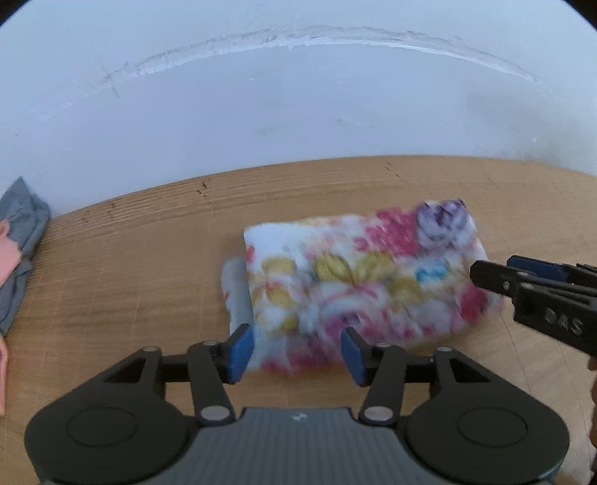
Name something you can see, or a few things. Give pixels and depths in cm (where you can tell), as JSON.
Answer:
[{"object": "floral-print garment", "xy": [358, 276]}, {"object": "wooden desk", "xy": [130, 269], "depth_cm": 27.9}]

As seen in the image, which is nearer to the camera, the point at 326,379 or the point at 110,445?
the point at 110,445

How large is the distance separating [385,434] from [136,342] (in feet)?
0.82

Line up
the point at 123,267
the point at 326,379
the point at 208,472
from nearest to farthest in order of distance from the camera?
the point at 208,472 < the point at 326,379 < the point at 123,267

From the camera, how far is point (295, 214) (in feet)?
1.06

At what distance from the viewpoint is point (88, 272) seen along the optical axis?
278 millimetres

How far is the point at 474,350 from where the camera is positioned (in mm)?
210

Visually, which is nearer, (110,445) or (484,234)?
(110,445)

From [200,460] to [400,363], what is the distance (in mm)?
69

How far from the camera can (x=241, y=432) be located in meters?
0.05

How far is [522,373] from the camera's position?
0.19 metres

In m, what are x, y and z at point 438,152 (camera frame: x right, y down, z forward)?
(0.234, -0.180, 0.406)

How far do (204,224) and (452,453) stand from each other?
0.32 m

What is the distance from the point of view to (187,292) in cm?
26.0

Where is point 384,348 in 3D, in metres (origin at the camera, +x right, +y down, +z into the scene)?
(0.032, 0.034, 0.099)

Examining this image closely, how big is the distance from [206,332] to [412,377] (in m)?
0.19

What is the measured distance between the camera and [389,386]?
0.230ft

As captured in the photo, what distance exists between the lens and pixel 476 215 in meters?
0.32
